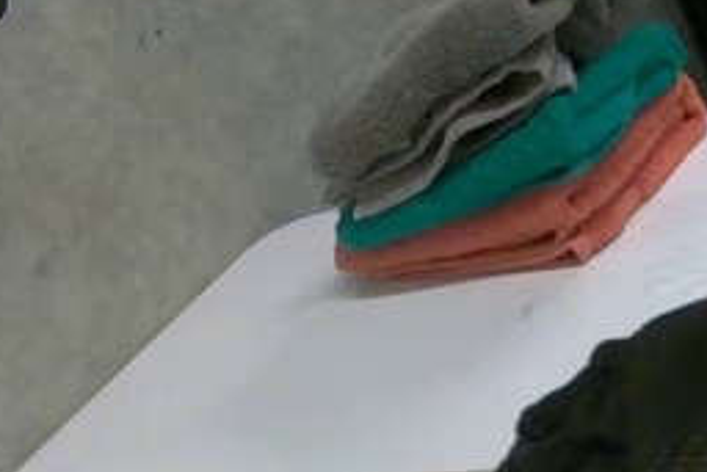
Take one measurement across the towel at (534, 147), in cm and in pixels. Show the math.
Real size ~ 24.0 cm
Opposite edges: (377, 247), (683, 54)
Apparent size = sqrt((683 - 377)**2 + (247 - 54)**2) = 362 px
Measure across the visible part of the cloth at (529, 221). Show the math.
Real size ~ 22.4 cm
Opposite edges: (406, 281), (702, 137)
Apparent size = sqrt((702 - 406)**2 + (281 - 137)**2) = 329 px
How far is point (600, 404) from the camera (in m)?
0.304
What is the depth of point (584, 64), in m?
0.691
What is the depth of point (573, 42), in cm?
68.5
